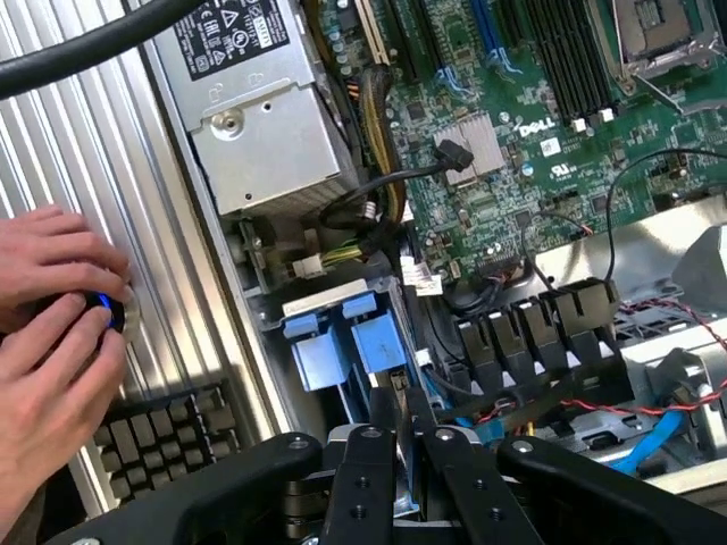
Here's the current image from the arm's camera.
Determine whether the blue light at [106, 303] is located at a distance greater than 18 cm from the camera.
yep
Work out how far the black keyboard at [159, 436] is from the camera's viewpoint. Measure in cm. Reply in plain English.
Close to 37.2 cm.
Measure the blue light at [106, 303] to the black keyboard at [159, 436], straight line. Measure in cm. Reply in plain English.
About 12.1 cm.
Estimate the distance that separates the surface at [33, 209] and the surface at [327, 223]. Measure in cm. Reply in plain English.
They're about 28.9 cm apart.
